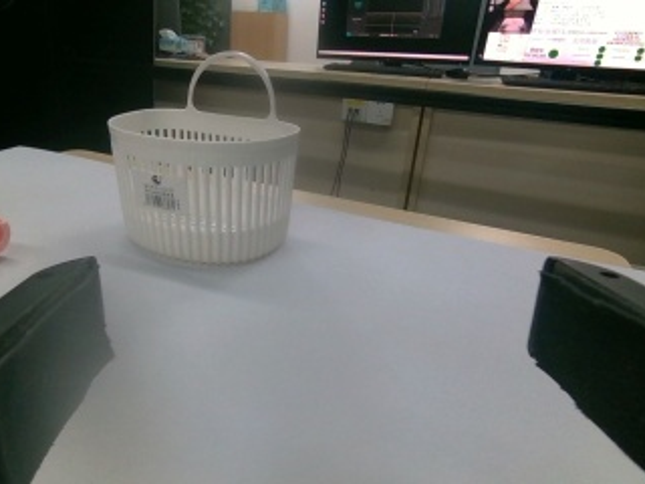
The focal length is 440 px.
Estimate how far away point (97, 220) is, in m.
0.426
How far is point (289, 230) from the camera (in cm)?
41.9
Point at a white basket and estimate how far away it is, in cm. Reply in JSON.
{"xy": [206, 164], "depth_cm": 30.9}
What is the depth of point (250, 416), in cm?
21.5
